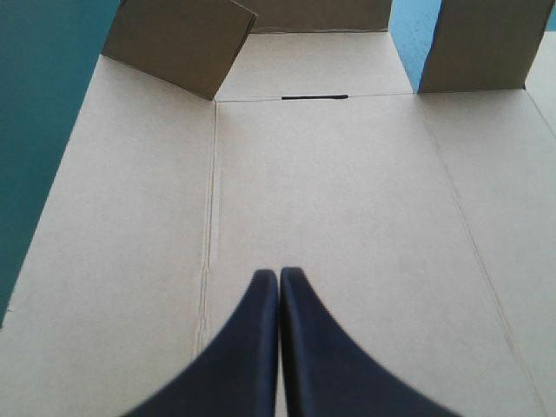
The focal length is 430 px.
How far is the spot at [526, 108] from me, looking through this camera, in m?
about 0.372 m
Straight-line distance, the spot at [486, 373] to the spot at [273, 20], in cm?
about 36.6 cm
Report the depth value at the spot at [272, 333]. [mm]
about 85 mm
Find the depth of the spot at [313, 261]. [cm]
about 27.9 cm
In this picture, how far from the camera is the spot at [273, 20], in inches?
about 17.6 in
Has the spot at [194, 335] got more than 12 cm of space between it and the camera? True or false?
true
